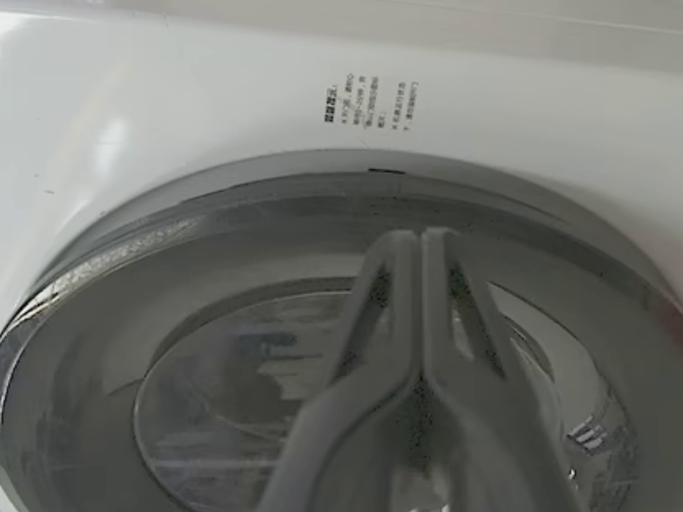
What's the depth to the point at (x=252, y=329) in meters? Return JSON.
Answer: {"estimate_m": 0.468}
What's the straight distance from the point at (x=150, y=284) over to the point at (x=319, y=202) in meters? Return JSON.
Answer: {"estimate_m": 0.099}
Say whether the point at (x=5, y=107) sits closer to the lens than the point at (x=143, y=409) does. Return JSON.
Answer: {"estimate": true}
